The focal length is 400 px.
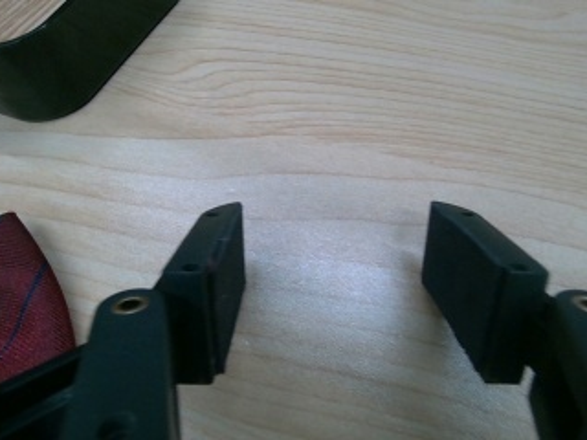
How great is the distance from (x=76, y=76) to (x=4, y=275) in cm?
7.1

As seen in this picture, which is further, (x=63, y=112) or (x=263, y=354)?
(x=63, y=112)

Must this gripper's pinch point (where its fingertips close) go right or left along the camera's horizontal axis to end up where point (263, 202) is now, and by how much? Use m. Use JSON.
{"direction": "left", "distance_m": 0.020}

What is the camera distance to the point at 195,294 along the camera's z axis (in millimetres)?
68

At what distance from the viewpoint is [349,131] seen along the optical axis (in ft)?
0.44

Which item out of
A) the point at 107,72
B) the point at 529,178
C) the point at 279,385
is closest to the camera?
the point at 279,385

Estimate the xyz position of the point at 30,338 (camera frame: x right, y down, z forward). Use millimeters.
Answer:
(-63, 29, 97)

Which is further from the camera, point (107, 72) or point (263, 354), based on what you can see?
point (107, 72)

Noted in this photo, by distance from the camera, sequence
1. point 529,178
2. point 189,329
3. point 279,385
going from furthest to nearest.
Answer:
1. point 529,178
2. point 279,385
3. point 189,329

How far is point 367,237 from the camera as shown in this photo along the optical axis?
116 millimetres

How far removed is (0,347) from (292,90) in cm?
11.4

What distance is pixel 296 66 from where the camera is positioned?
15.0cm

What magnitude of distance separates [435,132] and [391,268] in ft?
0.17

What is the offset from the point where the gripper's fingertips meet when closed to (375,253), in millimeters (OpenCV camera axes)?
(12, 3, 1)

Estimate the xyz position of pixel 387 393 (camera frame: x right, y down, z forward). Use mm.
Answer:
(23, 42, 96)

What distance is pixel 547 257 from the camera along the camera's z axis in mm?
112

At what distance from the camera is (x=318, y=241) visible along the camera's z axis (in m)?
0.12

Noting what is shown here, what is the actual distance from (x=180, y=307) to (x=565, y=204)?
11.7 centimetres

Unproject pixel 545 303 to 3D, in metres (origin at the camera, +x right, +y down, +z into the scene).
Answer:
(0.042, 0.014, 0.066)

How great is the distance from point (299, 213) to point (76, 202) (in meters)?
0.07

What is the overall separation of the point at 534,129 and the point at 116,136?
0.14 meters

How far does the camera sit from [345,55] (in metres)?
0.15

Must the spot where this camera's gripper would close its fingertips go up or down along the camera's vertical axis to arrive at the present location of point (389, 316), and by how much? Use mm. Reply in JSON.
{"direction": "down", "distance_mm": 19}

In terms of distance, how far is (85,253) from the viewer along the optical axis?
116mm

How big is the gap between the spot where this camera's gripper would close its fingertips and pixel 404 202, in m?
0.03

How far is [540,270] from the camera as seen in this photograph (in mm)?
65

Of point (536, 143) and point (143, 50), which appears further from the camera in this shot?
point (143, 50)
